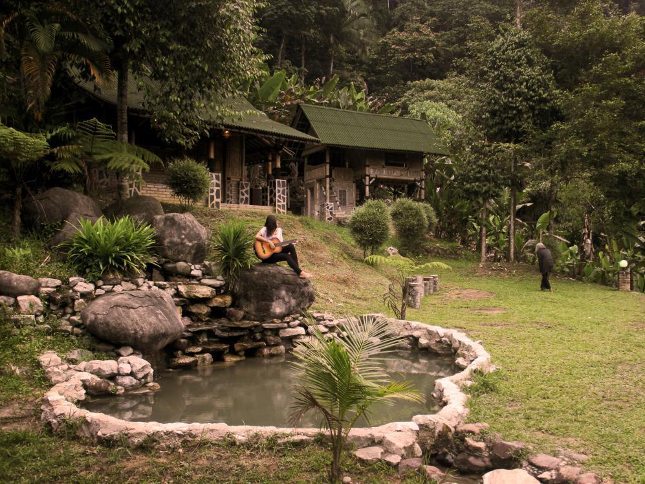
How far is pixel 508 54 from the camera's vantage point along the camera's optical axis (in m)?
22.4

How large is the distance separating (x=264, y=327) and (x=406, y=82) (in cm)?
4274

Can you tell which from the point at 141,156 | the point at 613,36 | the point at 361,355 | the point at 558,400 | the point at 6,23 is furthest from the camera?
the point at 613,36

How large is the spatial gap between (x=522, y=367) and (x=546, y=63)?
17.8 meters

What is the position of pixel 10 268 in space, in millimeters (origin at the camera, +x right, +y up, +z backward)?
(-5746, -494, -9590)

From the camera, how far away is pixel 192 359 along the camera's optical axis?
990cm

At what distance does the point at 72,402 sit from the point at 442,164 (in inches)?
1100

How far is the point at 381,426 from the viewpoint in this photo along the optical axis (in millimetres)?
5875

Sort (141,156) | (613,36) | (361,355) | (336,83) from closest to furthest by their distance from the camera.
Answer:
1. (361,355)
2. (141,156)
3. (613,36)
4. (336,83)

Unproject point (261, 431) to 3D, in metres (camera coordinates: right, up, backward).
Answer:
(-0.66, -2.03, -5.57)

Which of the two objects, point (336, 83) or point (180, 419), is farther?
point (336, 83)

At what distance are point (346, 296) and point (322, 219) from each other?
564 inches

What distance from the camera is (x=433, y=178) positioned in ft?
108

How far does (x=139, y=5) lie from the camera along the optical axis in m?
13.9

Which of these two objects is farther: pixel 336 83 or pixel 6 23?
pixel 336 83

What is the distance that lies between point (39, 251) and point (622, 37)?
21438 millimetres

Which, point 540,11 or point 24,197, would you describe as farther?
point 540,11

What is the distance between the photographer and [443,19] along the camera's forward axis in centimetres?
5260

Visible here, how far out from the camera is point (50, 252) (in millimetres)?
10645

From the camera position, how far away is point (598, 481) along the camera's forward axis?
471 centimetres

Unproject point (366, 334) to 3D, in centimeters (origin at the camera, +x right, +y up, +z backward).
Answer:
(42, -89, -501)

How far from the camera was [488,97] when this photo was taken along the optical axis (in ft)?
74.7

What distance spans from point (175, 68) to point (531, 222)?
899 inches
